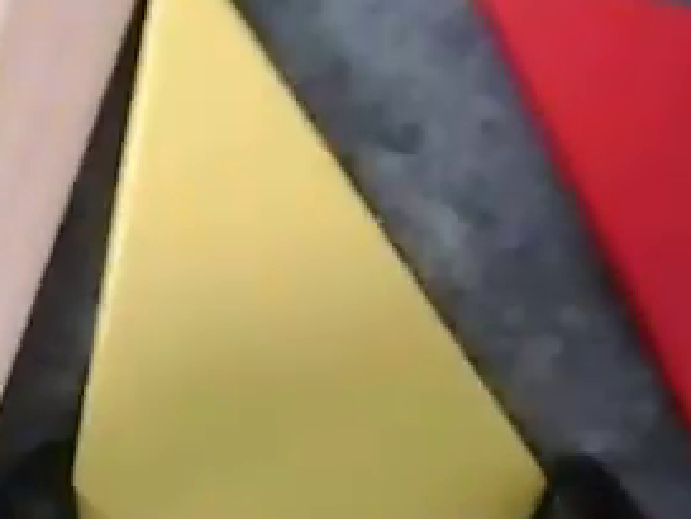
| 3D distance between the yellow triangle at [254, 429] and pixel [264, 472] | 0.5cm. |
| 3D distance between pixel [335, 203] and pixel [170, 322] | 1.9cm. |
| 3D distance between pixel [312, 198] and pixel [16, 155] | 2.7cm. |
